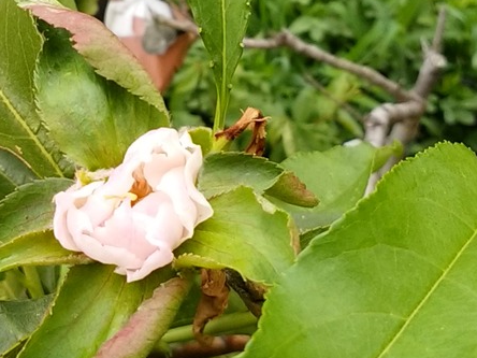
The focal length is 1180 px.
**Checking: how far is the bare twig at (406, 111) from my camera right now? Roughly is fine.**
I'd estimate 44 centimeters.

